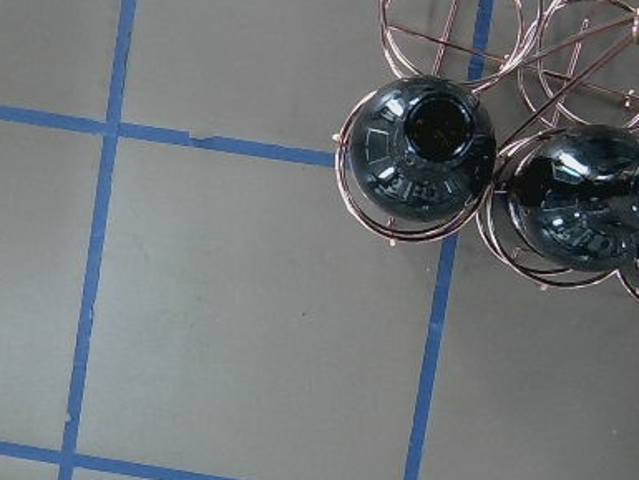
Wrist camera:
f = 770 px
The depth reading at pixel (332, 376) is 54 cm.
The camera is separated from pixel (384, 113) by 36 cm.
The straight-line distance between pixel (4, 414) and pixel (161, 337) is 13 cm.
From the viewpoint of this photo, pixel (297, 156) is 53 cm away.
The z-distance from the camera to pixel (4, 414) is 57 cm.
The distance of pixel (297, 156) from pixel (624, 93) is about 22 cm.
